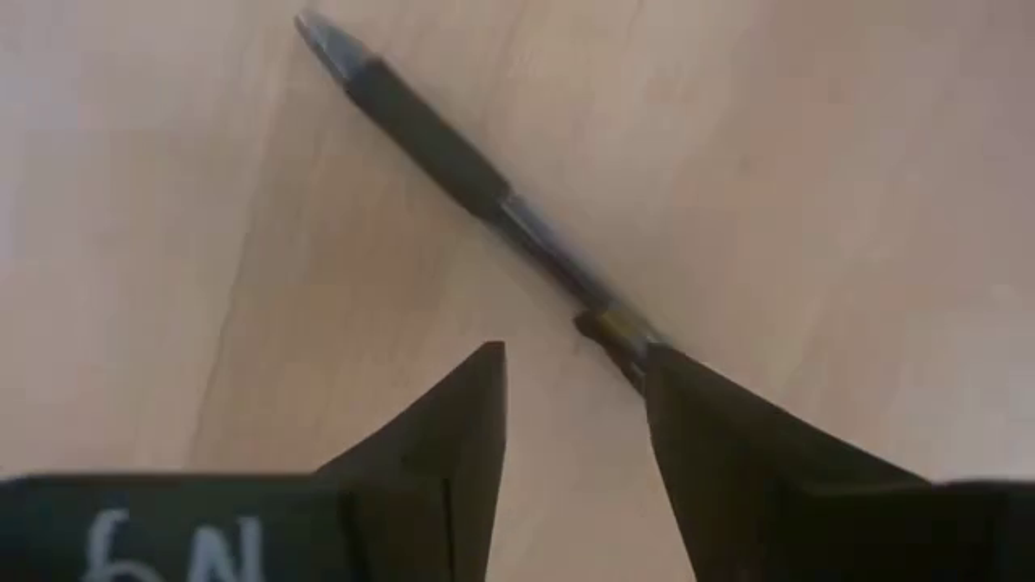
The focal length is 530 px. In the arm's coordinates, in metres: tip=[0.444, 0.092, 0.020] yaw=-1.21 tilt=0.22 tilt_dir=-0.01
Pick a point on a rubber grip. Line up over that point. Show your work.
Rubber grip: at (390, 102)
Where the gripper would land: (551, 349)
Gap right in the image ≈ -0.037 m
Gap up in the image ≈ 0.059 m
Image right, in the arm's axes = (cos(yaw), sin(yaw)) = (cos(-1.21), sin(-1.21)) = (0.353, -0.936)
Image up, in the arm's axes = (-sin(yaw), cos(yaw)) = (0.936, 0.353)
Move = gap right × image right + gap up × image up = -0.037 × (0.353, -0.936) + 0.059 × (0.936, 0.353) = (0.042, 0.055) m
New position = tip + move = (0.444, 0.092) + (0.042, 0.055) = (0.486, 0.147) m
Distance to move = √(0.042² + 0.055²) = 0.069 m
Lined up already (within 0.02 m)? 0.069 ≥ 0.02, so no
